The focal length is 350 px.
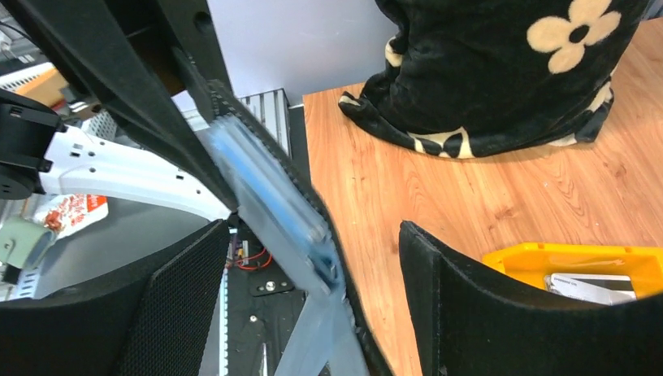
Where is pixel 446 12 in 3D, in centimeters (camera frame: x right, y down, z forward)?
(13.7, -20.9, 41.4)

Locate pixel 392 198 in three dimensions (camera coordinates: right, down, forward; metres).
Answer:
(0.098, 0.017, 0.559)

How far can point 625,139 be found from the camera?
1.765ft

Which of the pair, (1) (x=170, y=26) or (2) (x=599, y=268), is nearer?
(1) (x=170, y=26)

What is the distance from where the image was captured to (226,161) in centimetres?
12.3

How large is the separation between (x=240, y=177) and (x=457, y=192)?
1.581ft

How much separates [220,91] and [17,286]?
0.703 m

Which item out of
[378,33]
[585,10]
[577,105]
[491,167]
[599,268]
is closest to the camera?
[585,10]

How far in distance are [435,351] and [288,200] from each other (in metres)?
0.063

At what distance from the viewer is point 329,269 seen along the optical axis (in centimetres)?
11.6

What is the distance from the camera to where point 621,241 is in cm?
47.1

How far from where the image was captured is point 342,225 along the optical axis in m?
0.552

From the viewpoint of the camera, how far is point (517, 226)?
504mm

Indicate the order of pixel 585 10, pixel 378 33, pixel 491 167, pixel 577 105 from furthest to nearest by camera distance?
pixel 378 33 → pixel 491 167 → pixel 577 105 → pixel 585 10

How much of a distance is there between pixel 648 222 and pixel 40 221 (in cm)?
99.8

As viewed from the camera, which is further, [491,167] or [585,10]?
[491,167]

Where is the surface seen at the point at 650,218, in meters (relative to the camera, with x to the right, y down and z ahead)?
(0.435, 0.041, 0.478)

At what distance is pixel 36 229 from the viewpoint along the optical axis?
24.45 inches

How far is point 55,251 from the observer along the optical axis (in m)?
0.618

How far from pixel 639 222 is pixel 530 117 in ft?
0.663

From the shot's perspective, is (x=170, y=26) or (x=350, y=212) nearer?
(x=170, y=26)

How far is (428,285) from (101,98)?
163 millimetres

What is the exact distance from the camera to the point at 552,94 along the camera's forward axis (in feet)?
1.514
